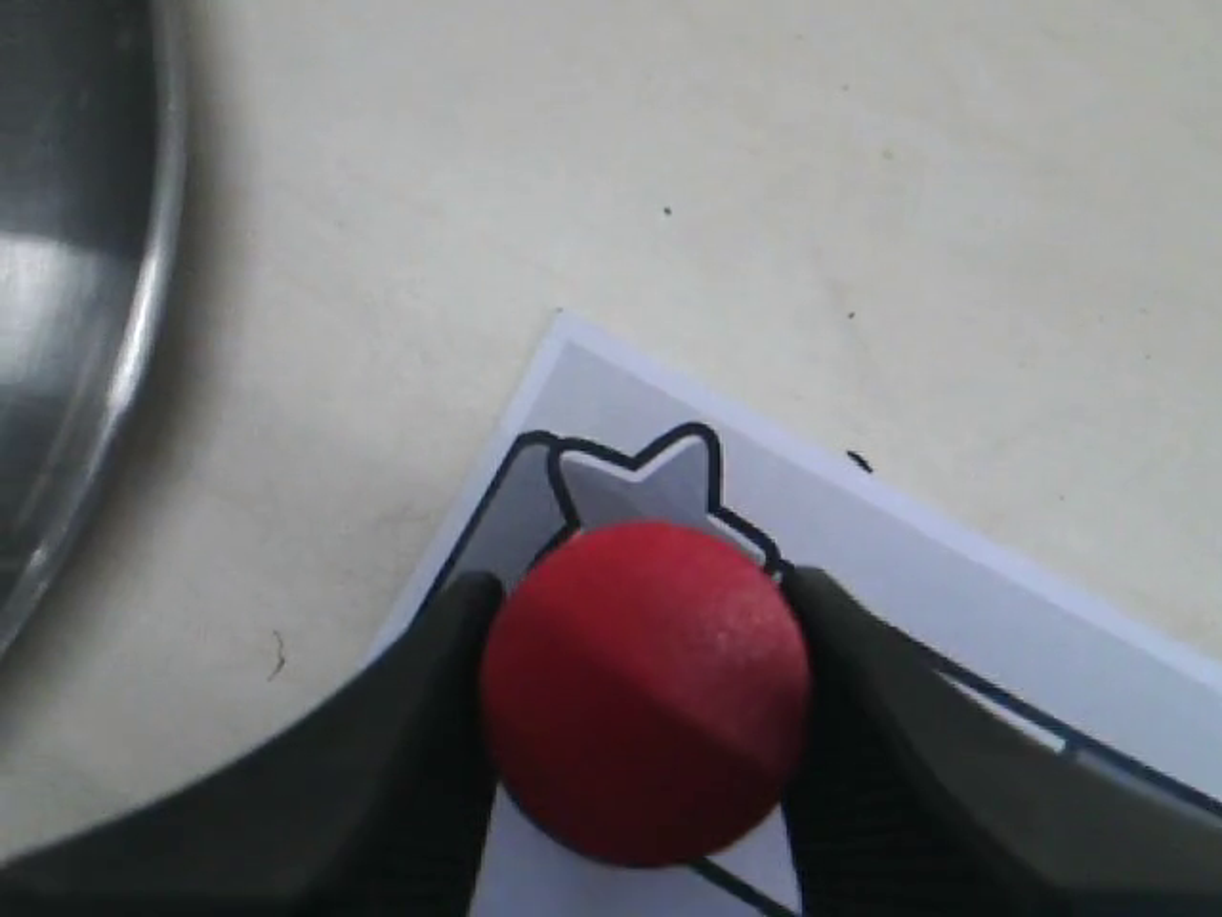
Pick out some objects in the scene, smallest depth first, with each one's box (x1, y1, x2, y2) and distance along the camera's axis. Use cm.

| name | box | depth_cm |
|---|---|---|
| white paper card | [374, 315, 1222, 917] | 15.5 |
| metal bowl | [0, 0, 185, 651] | 15.5 |

